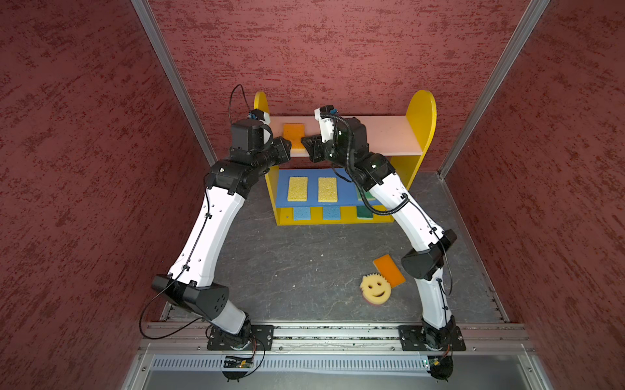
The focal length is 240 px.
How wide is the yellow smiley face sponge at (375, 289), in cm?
10.8
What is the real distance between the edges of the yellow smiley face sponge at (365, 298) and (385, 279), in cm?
9.7
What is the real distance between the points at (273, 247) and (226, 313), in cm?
41.4
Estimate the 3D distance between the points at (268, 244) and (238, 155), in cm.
55.2
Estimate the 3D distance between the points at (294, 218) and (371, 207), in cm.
56.1
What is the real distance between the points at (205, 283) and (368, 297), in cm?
57.0
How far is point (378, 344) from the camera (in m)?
0.746
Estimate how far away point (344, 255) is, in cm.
93.9
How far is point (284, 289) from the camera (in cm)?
85.7
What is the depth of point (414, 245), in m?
0.546
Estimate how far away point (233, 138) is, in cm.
48.8
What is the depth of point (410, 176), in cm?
81.6
